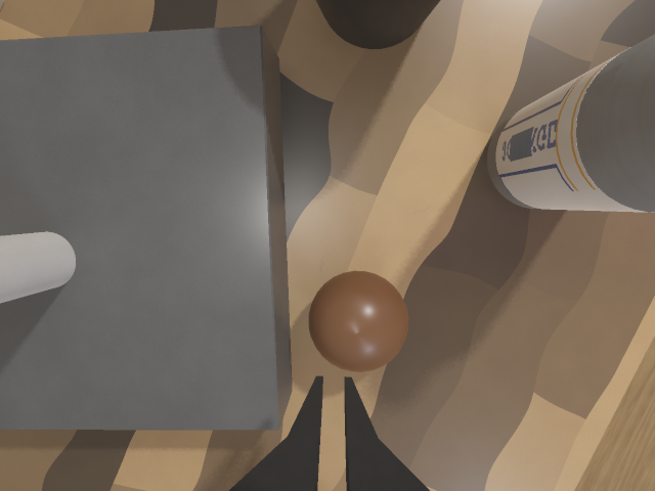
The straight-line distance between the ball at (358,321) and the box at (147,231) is 107 mm.
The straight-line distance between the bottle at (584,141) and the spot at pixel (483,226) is 106 mm.
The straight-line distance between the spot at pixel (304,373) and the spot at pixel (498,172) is 155 mm.
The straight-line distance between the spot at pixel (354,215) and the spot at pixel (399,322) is 68 mm.
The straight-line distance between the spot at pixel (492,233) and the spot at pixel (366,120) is 94 mm.
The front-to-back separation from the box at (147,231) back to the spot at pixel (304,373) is 51 mm.
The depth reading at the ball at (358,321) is 199 mm.
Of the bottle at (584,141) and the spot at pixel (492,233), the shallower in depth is the bottle at (584,141).
